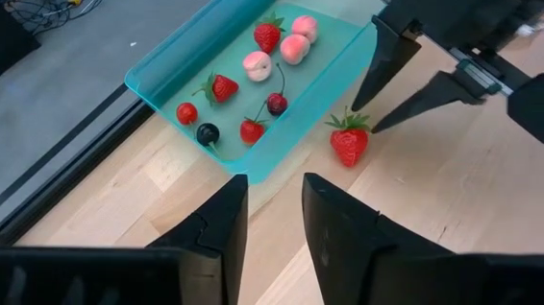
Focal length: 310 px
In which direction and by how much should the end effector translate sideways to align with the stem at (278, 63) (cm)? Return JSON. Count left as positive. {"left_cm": -3.6}
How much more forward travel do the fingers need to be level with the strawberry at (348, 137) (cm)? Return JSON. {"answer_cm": 16.1}
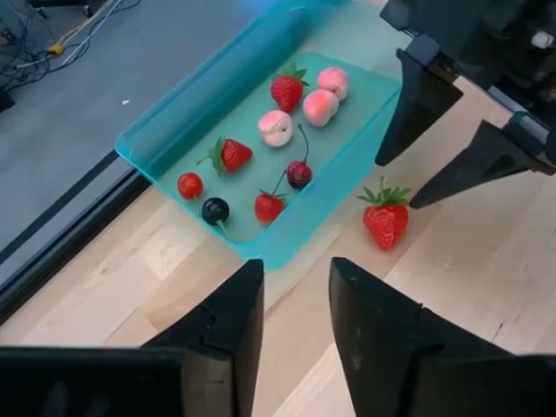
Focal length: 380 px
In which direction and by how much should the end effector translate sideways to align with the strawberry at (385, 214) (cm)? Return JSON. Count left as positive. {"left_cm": -8.6}
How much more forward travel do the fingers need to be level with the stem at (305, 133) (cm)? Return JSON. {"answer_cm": 27.7}
